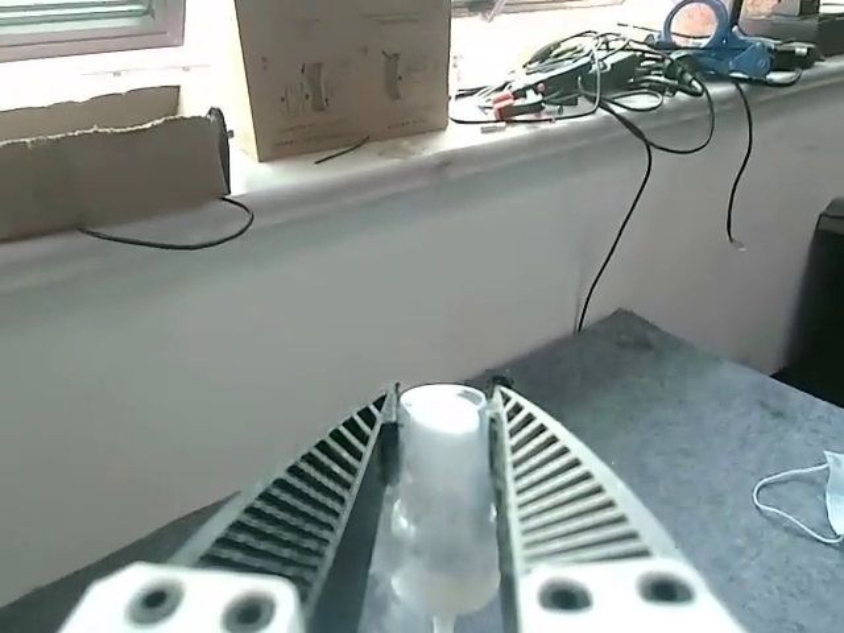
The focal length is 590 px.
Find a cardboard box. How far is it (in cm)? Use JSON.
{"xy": [330, 73], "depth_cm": 45.6}
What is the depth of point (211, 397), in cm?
47.7
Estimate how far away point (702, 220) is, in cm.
79.4
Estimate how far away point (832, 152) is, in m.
0.94
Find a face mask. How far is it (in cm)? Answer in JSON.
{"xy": [834, 464], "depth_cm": 49.7}
